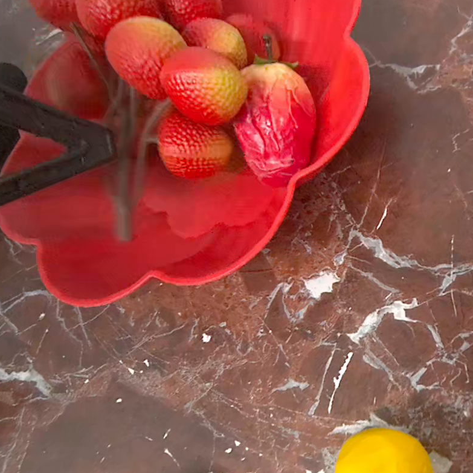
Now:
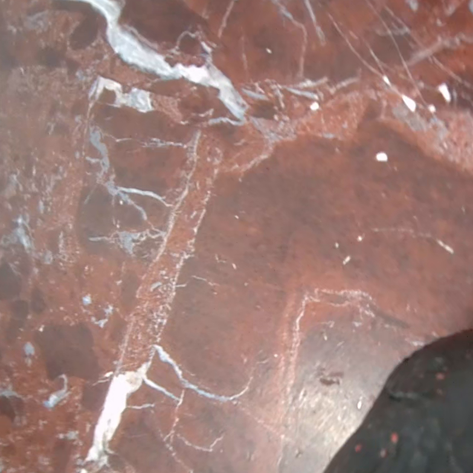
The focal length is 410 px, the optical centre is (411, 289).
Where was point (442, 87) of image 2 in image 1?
[145, 360]
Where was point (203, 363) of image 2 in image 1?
out of view
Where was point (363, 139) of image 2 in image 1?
[110, 393]
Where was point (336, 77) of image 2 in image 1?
[97, 364]
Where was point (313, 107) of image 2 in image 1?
[86, 381]
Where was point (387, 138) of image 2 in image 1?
[121, 390]
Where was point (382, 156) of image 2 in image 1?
[119, 400]
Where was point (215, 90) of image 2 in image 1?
[34, 383]
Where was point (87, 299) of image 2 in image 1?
out of view
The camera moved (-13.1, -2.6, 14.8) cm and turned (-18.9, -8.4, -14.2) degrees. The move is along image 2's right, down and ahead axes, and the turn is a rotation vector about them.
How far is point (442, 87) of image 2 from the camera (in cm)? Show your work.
Match in image 1: (145, 360)
Lens distortion: small, but non-square pixels can throw off triangulation
Depth ≈ 12.3 cm
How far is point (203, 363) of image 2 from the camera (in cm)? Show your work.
Match in image 1: out of view, so can't triangulate
Depth ≈ 14.3 cm
